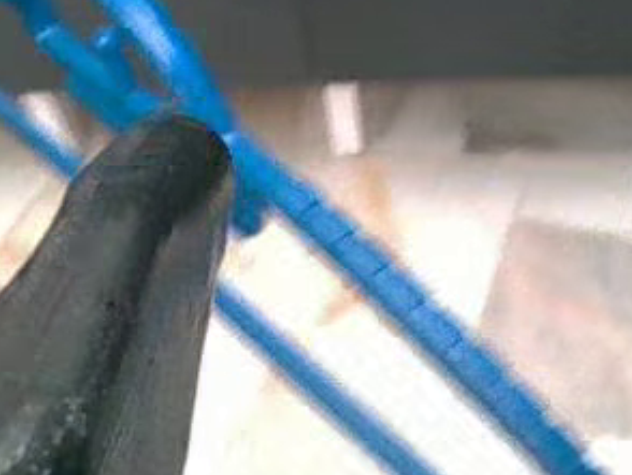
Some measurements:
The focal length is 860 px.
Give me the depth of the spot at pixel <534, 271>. ~38.4 inches
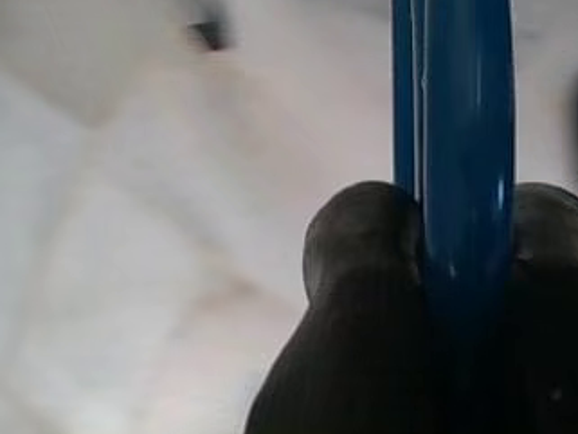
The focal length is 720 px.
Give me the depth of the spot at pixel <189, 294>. ~26.6 inches
